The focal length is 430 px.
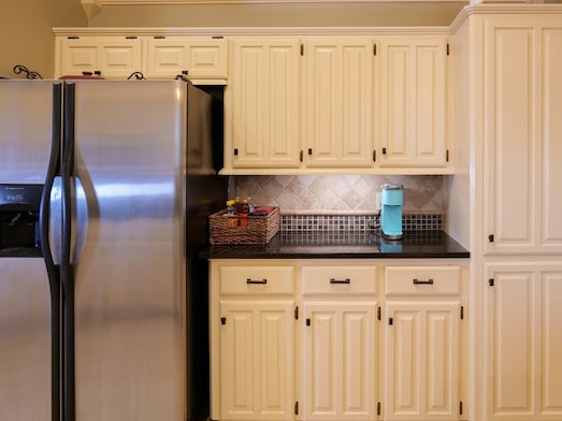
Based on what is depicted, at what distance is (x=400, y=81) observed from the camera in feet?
8.02

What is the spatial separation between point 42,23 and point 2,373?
183 centimetres

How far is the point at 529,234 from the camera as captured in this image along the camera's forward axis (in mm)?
2076

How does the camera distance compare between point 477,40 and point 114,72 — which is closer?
point 477,40

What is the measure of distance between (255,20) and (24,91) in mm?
1486

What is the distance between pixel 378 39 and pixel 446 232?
125 centimetres

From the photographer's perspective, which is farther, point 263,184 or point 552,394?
point 263,184

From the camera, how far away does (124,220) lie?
192cm

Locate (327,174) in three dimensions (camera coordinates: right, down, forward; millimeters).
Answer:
(275, -214, 2541)

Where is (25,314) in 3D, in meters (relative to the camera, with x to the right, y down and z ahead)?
(-1.12, 0.46, 1.94)

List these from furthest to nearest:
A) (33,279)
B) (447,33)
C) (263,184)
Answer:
(263,184), (447,33), (33,279)

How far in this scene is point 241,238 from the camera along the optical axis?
235 cm

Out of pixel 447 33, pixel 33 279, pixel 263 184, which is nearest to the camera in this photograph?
pixel 33 279

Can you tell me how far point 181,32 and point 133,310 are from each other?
164 cm

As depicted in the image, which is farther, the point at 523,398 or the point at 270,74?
the point at 270,74

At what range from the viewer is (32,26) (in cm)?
235

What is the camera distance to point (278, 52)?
8.12ft

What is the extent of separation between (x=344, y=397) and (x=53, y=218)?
1627 millimetres

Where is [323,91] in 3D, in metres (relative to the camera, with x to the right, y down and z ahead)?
(0.25, -0.69, 2.48)

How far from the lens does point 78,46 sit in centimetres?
254

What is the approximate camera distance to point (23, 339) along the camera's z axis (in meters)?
1.95

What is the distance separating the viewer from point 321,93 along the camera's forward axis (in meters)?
2.48

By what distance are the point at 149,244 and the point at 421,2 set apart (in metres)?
2.24
